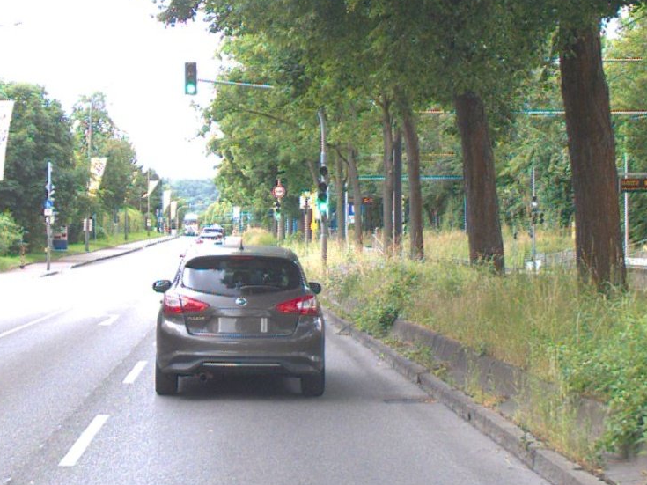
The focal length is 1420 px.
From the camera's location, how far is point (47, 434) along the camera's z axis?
37.5ft

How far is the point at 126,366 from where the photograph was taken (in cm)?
1791

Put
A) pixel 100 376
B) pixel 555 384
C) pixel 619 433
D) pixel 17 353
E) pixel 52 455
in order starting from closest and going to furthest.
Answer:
pixel 619 433 < pixel 52 455 < pixel 555 384 < pixel 100 376 < pixel 17 353

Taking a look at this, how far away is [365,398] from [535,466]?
5.07 m

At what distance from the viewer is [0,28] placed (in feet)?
216

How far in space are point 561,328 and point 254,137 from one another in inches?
1800

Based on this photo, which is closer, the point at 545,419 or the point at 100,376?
the point at 545,419

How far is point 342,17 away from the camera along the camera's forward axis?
26607 millimetres

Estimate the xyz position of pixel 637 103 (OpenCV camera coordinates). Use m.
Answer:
(13.39, -5.67, 61.29)

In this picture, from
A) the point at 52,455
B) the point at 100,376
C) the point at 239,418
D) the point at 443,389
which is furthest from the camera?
the point at 100,376

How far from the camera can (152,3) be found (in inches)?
720

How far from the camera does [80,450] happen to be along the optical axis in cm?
1053

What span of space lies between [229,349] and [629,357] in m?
4.95

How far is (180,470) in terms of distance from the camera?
9829 millimetres

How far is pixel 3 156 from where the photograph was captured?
65081 mm

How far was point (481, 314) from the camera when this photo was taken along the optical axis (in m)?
15.0

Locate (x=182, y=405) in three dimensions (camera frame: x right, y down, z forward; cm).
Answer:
(-138, 153, 1392)

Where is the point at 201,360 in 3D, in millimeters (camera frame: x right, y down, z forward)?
(-1192, 1094, 13813)

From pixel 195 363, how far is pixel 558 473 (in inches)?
200

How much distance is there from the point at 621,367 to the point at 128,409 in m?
5.19

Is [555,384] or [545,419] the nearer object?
[545,419]

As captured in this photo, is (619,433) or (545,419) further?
(545,419)

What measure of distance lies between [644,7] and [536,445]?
6.66 metres
